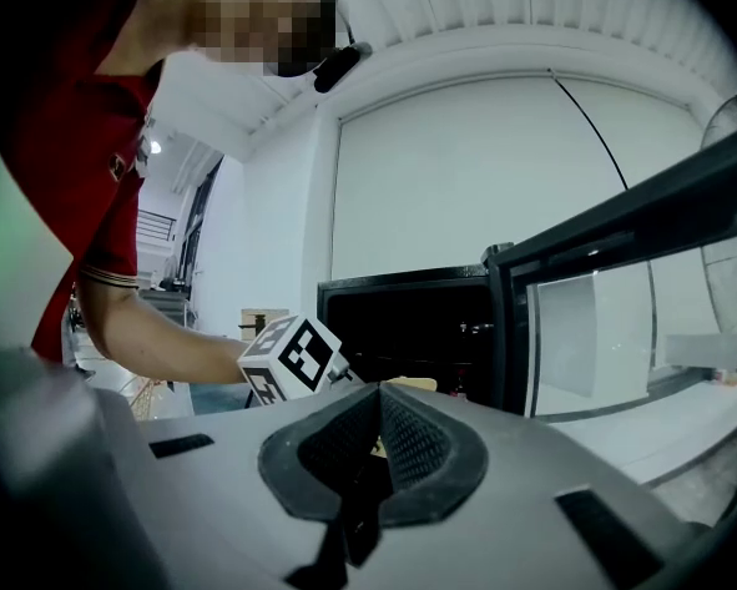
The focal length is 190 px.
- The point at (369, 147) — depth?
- About 118.3 cm.
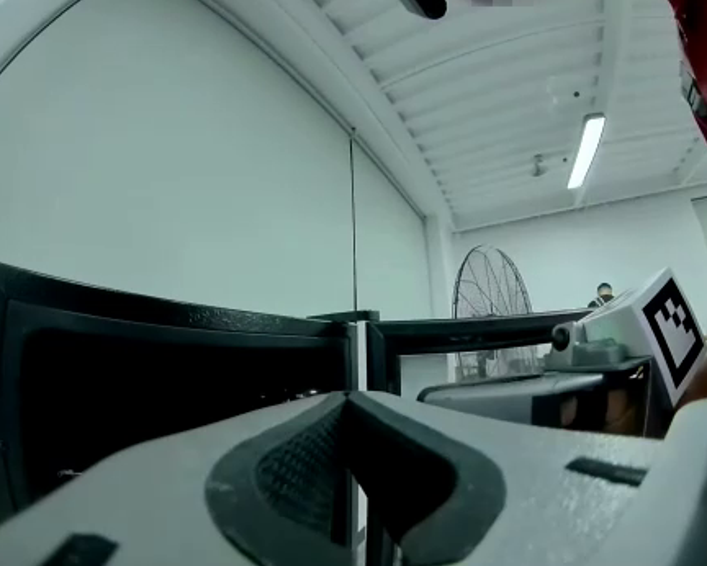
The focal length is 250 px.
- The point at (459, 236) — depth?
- About 366.9 cm.
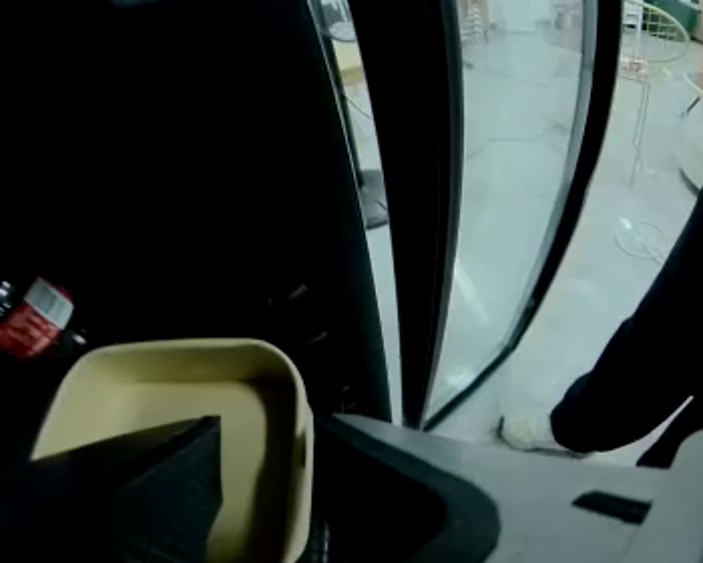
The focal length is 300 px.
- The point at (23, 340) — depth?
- About 12.1 cm.
